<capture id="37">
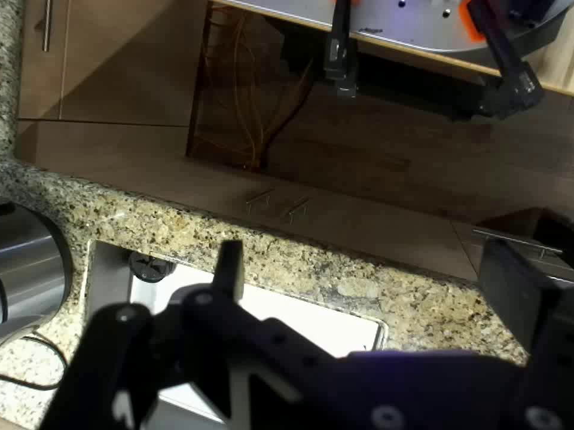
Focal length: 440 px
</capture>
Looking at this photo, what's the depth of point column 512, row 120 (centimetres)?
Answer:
128
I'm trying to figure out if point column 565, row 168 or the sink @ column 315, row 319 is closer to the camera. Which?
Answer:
sink @ column 315, row 319
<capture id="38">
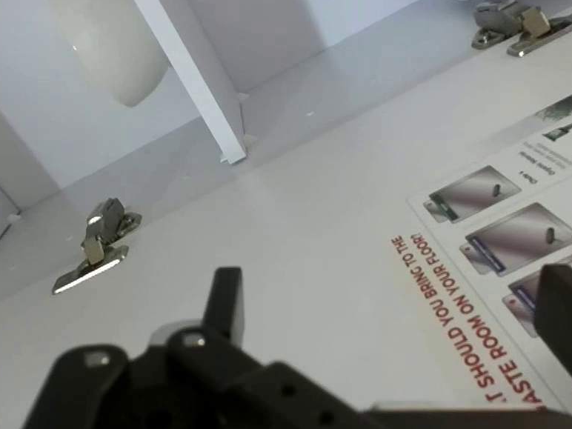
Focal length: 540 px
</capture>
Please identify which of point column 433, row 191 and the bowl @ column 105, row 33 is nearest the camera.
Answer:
point column 433, row 191
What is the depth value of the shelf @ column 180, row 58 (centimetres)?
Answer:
44
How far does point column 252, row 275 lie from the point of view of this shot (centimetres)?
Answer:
29
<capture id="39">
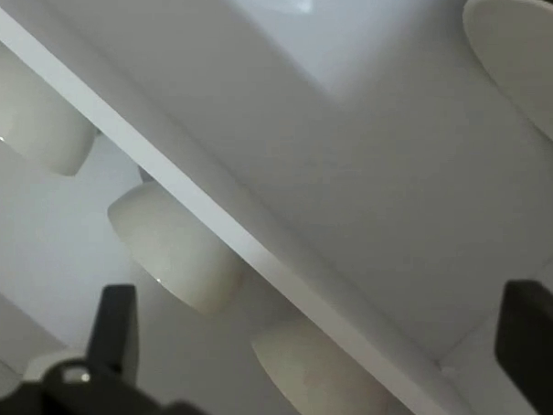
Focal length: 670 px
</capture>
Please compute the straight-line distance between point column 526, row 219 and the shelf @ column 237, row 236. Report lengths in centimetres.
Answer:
36
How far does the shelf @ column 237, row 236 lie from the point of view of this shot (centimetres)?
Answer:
47
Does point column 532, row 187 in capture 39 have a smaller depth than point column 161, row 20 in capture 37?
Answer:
yep
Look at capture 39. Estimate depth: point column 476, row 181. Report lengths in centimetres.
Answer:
70
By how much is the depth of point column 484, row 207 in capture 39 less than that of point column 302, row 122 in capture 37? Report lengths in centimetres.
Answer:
73
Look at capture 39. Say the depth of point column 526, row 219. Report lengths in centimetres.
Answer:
71
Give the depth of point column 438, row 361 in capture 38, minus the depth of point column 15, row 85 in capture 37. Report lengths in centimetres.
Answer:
-55
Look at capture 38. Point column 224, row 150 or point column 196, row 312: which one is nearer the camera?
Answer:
point column 196, row 312
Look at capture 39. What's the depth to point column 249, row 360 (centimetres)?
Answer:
72
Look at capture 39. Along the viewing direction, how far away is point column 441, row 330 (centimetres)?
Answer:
73
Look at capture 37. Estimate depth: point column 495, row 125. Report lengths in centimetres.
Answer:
129
